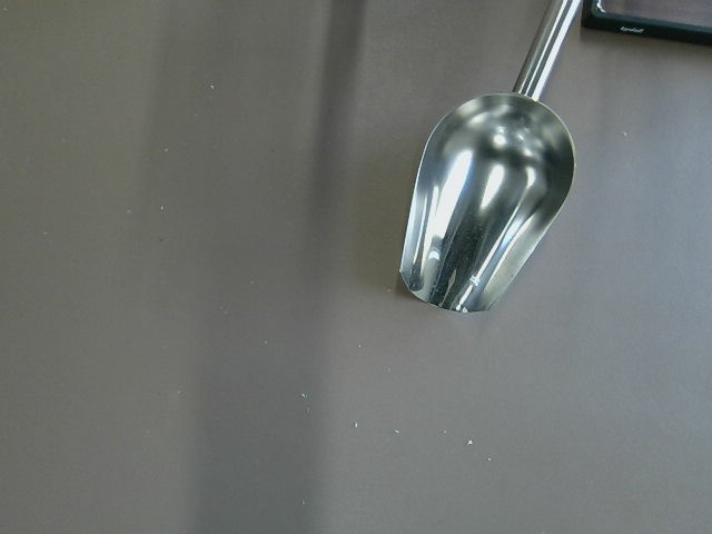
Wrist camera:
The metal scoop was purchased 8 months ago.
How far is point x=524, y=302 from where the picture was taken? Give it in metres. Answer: 0.368 metres
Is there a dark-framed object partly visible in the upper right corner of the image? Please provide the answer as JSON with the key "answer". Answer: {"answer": "yes"}
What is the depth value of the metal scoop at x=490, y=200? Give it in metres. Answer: 0.352 metres
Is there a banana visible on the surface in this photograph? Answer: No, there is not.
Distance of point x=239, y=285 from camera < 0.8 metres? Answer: Yes
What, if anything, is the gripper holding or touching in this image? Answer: No gripper is visible in the image, and nothing is seen being held or touched.
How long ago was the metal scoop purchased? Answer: 8 months ago
